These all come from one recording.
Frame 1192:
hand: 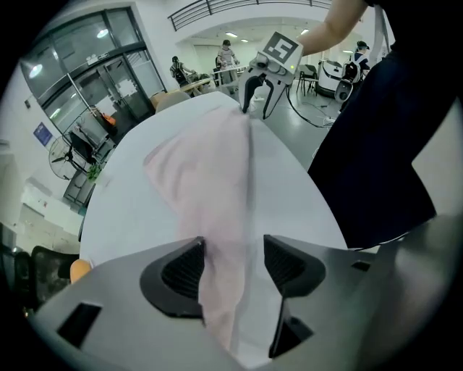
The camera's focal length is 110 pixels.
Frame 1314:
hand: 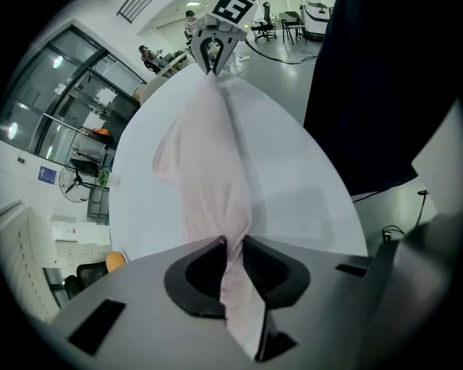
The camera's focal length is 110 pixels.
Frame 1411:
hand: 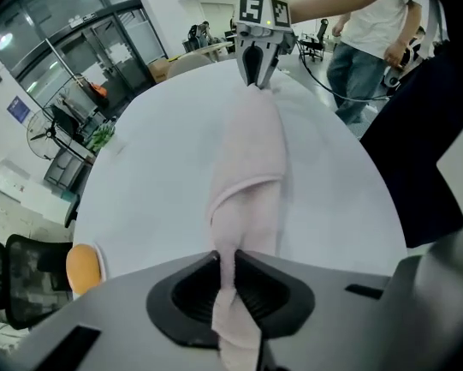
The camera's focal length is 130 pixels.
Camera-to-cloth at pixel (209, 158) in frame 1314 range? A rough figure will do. 14 cm
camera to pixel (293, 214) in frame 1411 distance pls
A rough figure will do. 15 cm
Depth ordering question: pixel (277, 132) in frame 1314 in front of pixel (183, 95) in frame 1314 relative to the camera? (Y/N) Y
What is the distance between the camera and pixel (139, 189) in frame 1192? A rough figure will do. 20 cm
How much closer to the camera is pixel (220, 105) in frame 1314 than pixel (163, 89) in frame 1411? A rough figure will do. 28 cm
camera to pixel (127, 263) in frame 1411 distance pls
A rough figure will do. 15 cm
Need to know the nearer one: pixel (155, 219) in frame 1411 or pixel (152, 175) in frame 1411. Pixel (155, 219) in frame 1411
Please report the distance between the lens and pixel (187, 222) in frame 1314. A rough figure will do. 14 cm
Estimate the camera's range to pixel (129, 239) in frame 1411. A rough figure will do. 17 cm
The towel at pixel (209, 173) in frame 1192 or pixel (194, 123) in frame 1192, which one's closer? The towel at pixel (209, 173) in frame 1192
